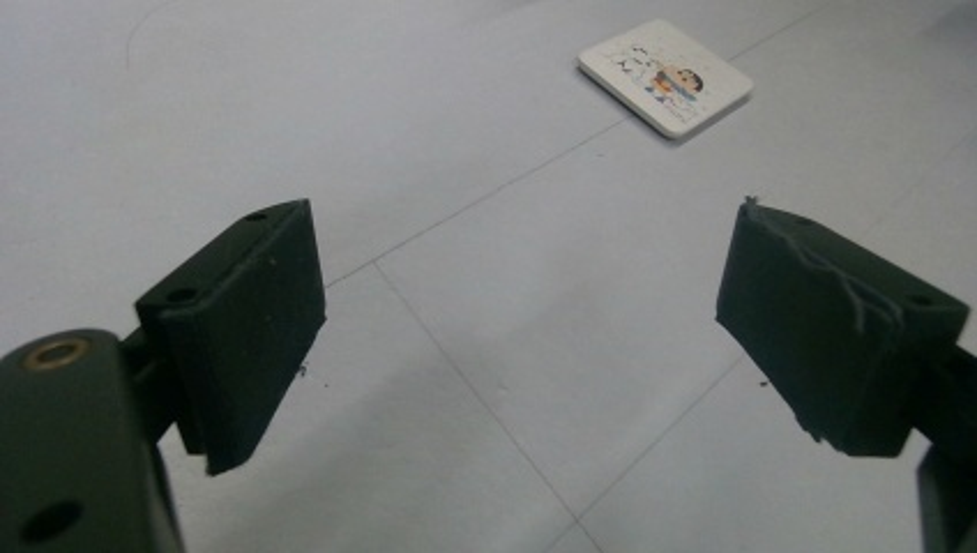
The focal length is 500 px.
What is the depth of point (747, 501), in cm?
13.0
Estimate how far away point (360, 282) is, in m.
0.152
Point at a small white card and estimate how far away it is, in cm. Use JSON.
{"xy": [660, 72], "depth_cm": 20.7}
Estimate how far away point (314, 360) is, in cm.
13.8
